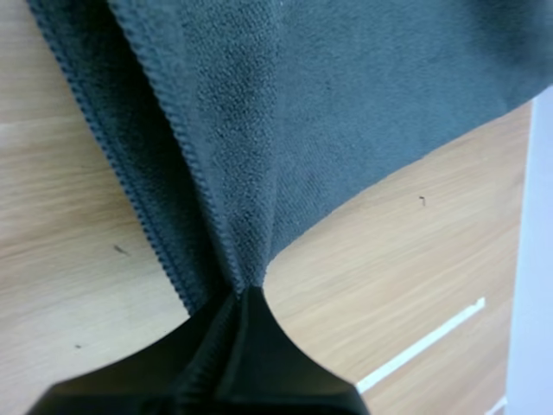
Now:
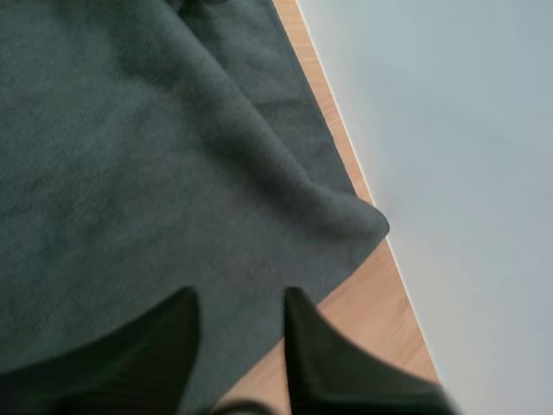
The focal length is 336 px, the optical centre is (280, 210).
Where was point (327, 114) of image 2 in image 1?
out of view
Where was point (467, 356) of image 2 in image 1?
out of view
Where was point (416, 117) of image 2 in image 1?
out of view
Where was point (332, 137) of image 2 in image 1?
out of view
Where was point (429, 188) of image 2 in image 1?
out of view
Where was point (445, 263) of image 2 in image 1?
out of view
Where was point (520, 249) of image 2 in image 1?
out of view
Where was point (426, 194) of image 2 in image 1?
out of view
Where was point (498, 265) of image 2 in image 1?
out of view
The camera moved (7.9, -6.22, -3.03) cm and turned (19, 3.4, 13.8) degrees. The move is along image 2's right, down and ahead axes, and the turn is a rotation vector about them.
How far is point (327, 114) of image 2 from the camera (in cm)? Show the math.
In image 1: out of view, so can't triangulate
Depth by eye ~ 34.7 cm
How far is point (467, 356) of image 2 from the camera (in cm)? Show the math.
In image 1: out of view, so can't triangulate
Depth by eye ~ 32.1 cm
